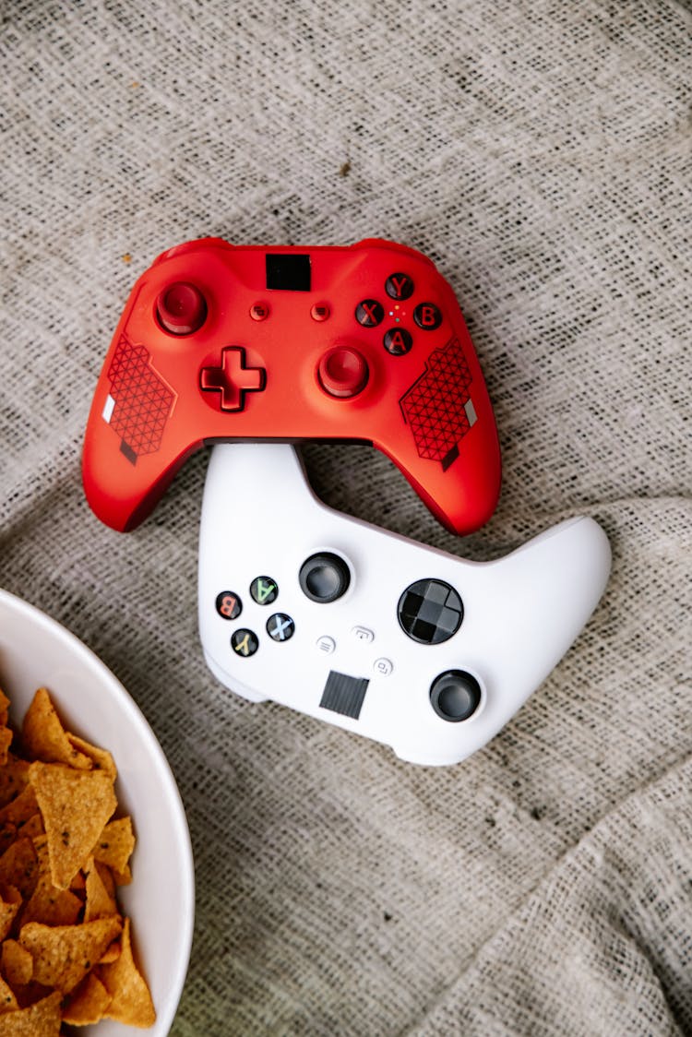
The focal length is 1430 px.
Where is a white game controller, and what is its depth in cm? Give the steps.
Pixel: (380, 611)
Endpoints: (199, 565), (560, 658)
Apparent span = √((560 − 199)² + (658 − 565)²) = 373 px
True span ≈ 13.9 cm
Depth = focal length × true span ÷ apparent span = 1430 × 13.9 ÷ 373 = 53.3 cm
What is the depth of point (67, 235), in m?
0.562
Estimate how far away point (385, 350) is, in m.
0.514
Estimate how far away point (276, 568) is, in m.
0.531
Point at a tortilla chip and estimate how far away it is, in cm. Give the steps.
Pixel: (72, 814)
Endpoints: (65, 888), (72, 769)
Apparent span = √((72 − 65)² + (888 − 769)²) = 119 px
True span ≈ 4.3 cm
Depth = focal length × true span ÷ apparent span = 1430 × 4.3 ÷ 119 = 51.7 cm
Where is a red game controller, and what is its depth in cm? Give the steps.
Pixel: (292, 371)
Endpoints: (101, 371), (482, 375)
Apparent span = √((482 − 101)² + (375 − 371)²) = 381 px
True span ≈ 13.6 cm
Depth = focal length × true span ÷ apparent span = 1430 × 13.6 ÷ 381 = 51.0 cm
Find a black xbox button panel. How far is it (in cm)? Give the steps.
Pixel: (430, 611)
Endpoints: (399, 597), (459, 625)
Apparent span = √((459 − 399)² + (625 − 597)²) = 66 px
True span ≈ 2.5 cm
Depth = focal length × true span ÷ apparent span = 1430 × 2.5 ÷ 66 = 54.2 cm
